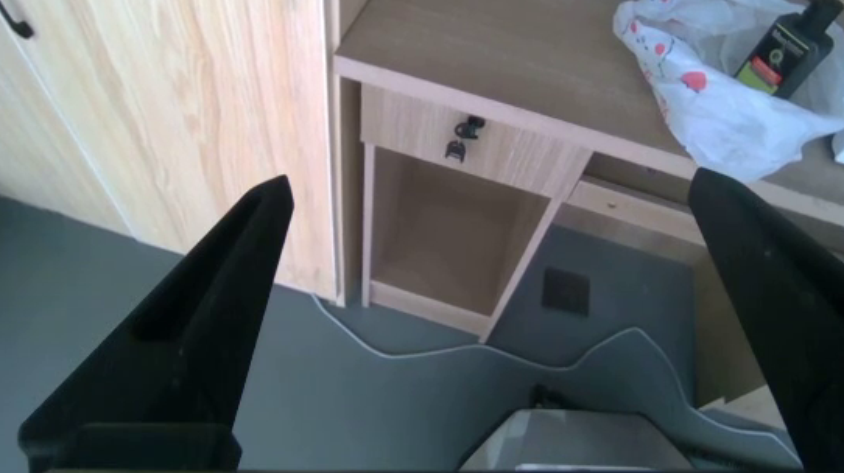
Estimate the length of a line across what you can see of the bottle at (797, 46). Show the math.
Physical size ≈ 6.4 cm
Edges: (771, 27), (818, 61)
Apparent size = sqrt((818 - 771)^2 + (61 - 27)^2) = 58 px
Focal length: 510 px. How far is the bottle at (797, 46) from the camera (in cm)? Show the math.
Depth = focal length * physical size / apparent size = 510 * 6.4 / 58 = 56.3 cm
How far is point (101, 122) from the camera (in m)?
0.771
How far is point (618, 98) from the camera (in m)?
0.608
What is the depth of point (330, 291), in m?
1.023
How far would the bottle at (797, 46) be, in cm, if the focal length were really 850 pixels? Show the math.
Depth = focal length * physical size / apparent size = 850 * 6.4 / 58 = 93.8 cm
